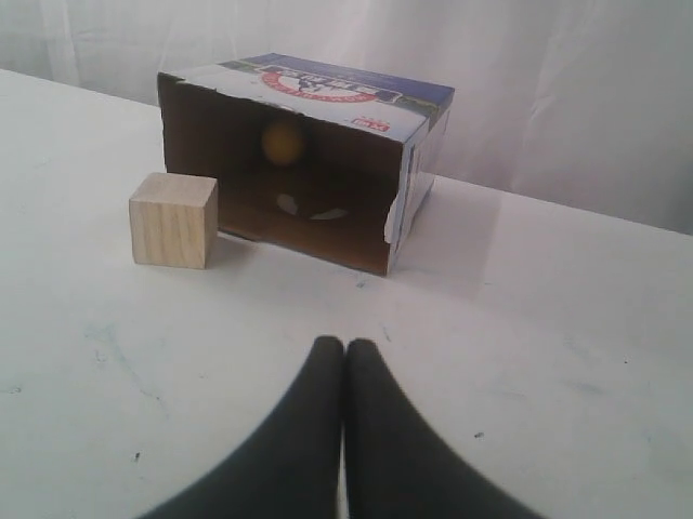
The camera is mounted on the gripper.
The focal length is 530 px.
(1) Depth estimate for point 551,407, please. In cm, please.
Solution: about 37.5 centimeters
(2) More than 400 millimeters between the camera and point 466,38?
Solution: yes
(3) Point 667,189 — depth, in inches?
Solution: about 28.3 inches
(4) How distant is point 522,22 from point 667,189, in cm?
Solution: about 29.6 centimeters
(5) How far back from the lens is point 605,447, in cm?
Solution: about 34.9 centimeters
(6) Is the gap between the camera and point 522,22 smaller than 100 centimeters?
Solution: yes
